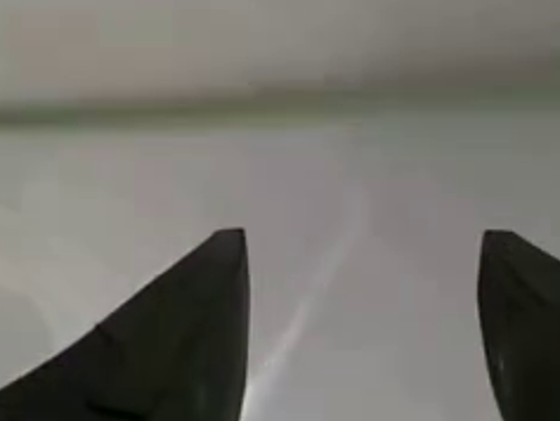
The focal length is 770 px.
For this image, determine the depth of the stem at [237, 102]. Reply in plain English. About 6.6 inches.
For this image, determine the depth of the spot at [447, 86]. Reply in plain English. About 5.9 inches.
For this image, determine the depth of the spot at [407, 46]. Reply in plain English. About 5.9 inches.
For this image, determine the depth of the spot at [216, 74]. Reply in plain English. About 6.6 inches.
